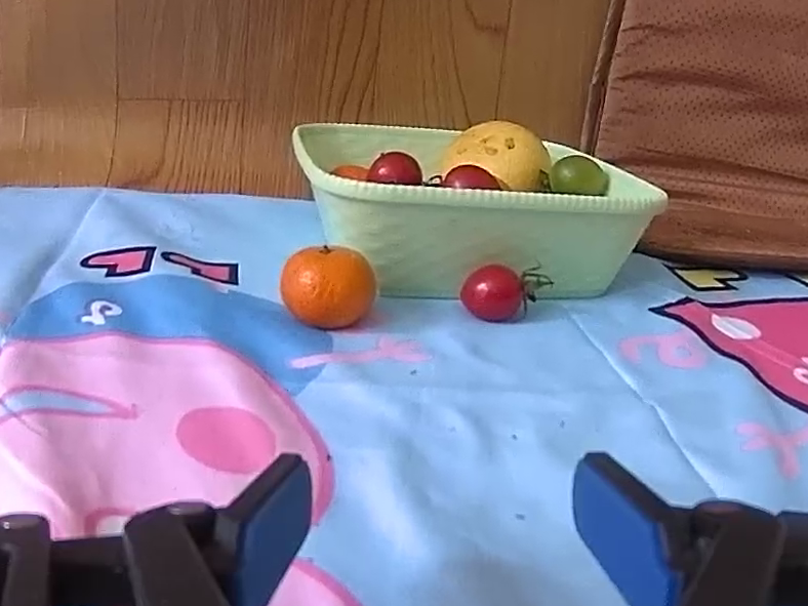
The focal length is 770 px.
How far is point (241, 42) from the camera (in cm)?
47.6
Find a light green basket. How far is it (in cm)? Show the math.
Location: (426, 238)
Edge pixels: (318, 207), (646, 226)
Apparent size = √((646 − 318)² + (226 − 207)²) = 329 px
Actual size ≈ 15.1 cm
Distance = focal length × actual size ÷ apparent size = 770 × 15.1 ÷ 329 = 35.3 cm
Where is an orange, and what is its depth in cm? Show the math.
Location: (329, 284)
Edge pixels: (280, 284), (375, 291)
Apparent size = √((375 − 280)² + (291 − 284)²) = 95 px
Actual size ≈ 3.7 cm
Distance = focal length × actual size ÷ apparent size = 770 × 3.7 ÷ 95 = 30.0 cm
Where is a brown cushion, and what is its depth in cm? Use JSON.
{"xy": [768, 80], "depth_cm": 54.6}
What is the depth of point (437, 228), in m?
0.320
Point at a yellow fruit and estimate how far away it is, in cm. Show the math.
Location: (499, 145)
Edge pixels: (452, 142), (549, 165)
Apparent size = √((549 − 452)² + (165 − 142)²) = 100 px
Actual size ≈ 5.7 cm
Distance = focal length × actual size ÷ apparent size = 770 × 5.7 ÷ 100 = 43.9 cm
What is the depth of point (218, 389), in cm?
24.7
